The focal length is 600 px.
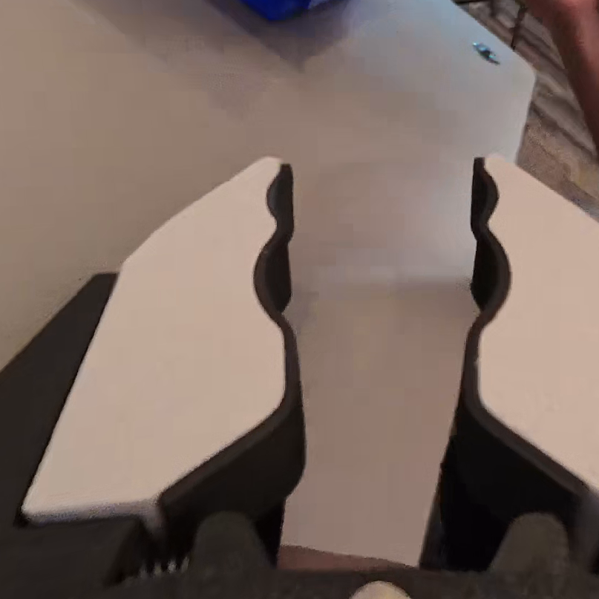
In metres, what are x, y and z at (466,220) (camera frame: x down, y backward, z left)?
(-0.051, -0.362, -0.108)

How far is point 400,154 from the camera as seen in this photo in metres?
0.371

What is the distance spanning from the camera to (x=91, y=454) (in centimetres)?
7.4

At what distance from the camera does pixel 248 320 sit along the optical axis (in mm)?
87

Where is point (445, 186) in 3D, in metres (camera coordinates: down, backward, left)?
(-0.075, -0.376, -0.099)

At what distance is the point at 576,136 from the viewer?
2.642m

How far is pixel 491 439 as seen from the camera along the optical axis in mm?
70

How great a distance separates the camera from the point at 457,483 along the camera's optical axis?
0.827 feet

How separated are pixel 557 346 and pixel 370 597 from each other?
40 millimetres

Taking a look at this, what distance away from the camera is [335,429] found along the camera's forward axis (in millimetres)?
232

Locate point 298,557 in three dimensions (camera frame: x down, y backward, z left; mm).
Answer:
(77, -200, -3)

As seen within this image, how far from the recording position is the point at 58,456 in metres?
0.074

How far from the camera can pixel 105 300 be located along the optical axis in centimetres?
9.4
